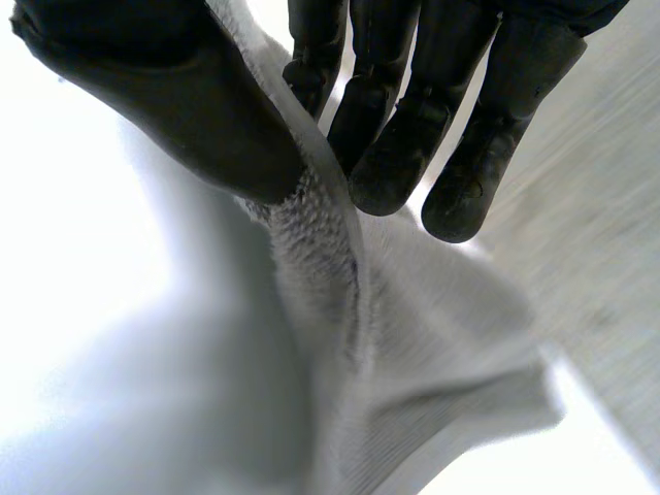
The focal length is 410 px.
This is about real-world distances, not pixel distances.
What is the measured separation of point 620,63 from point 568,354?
390 millimetres

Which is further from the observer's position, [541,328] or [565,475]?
[541,328]

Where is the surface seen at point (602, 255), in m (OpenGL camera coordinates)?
(0.360, -0.015, -0.524)

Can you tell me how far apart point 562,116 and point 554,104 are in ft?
0.07

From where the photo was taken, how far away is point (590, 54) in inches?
21.74

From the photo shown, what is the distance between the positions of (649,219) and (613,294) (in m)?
0.10

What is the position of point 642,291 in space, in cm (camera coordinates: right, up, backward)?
(38.9, -5.8, -49.4)

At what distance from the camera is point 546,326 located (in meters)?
0.56

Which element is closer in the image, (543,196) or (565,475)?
(565,475)

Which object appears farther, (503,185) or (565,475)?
(503,185)

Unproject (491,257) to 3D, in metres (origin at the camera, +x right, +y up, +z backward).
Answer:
(0.252, -0.020, -0.620)

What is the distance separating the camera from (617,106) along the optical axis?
526mm

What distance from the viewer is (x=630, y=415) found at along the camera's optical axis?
0.49 metres

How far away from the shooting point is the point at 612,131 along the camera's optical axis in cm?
52.7

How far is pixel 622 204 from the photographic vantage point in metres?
0.52

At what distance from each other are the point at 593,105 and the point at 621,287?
24.5 cm

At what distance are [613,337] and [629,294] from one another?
0.06m

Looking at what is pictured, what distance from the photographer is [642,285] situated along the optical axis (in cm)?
49.4

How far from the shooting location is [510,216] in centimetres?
60.5

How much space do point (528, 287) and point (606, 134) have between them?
22.7cm

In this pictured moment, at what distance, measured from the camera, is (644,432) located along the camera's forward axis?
0.48m
